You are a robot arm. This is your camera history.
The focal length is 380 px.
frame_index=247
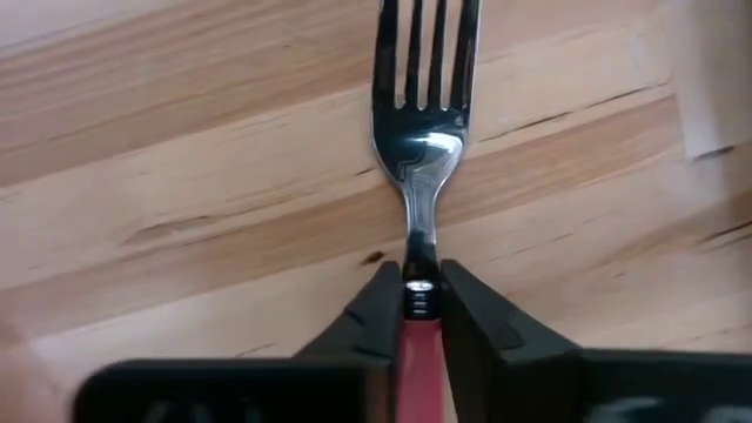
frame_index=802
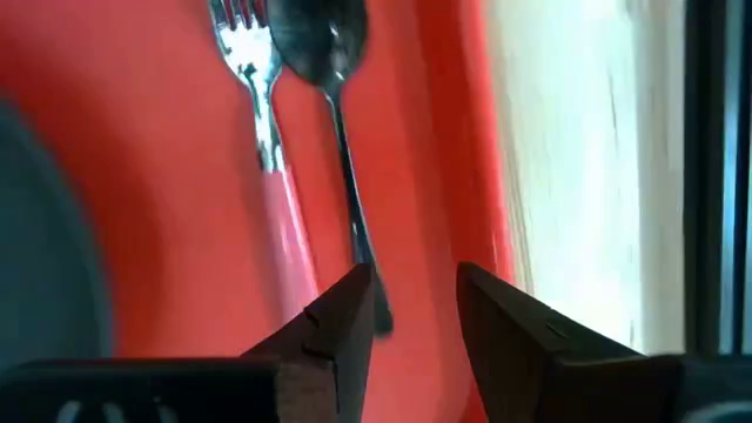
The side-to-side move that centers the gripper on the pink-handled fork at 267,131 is 5.9 cm left.
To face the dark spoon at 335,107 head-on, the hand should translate 3.1 cm left and 4.0 cm up.
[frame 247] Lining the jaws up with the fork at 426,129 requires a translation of 0.0 cm right and 4.1 cm up.
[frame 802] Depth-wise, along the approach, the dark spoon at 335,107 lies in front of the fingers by 7.5 cm.
